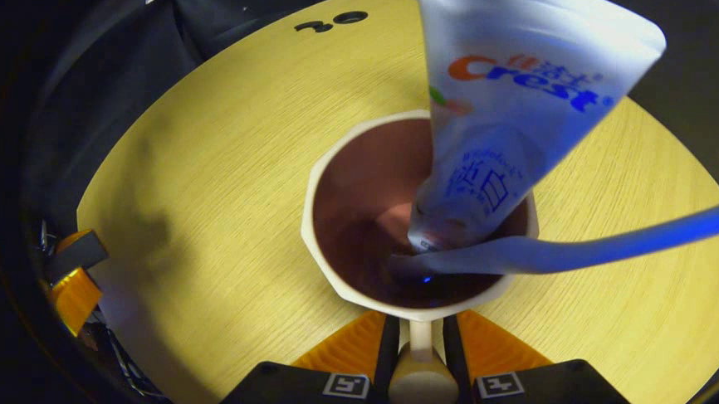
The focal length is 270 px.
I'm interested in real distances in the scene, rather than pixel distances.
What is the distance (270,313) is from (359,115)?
0.684 ft

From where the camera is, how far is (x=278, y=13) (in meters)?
0.493

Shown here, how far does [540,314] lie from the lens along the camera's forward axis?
0.458ft

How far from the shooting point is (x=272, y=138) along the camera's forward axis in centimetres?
25.1

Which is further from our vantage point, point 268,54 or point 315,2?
point 315,2

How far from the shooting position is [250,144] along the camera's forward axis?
254mm

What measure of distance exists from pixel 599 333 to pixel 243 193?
1.084 ft

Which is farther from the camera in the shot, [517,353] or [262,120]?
[262,120]

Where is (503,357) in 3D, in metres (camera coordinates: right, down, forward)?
(0.050, 0.069, 0.074)

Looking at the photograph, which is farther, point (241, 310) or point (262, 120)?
point (262, 120)

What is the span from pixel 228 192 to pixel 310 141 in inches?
3.82

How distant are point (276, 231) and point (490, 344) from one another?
0.177 m

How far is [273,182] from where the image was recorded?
22.9cm

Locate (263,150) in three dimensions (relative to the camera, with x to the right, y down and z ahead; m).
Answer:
(-0.096, -0.055, 0.247)

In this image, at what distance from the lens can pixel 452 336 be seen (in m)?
0.099

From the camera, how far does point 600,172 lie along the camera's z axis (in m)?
0.163

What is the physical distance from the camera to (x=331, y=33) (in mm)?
314
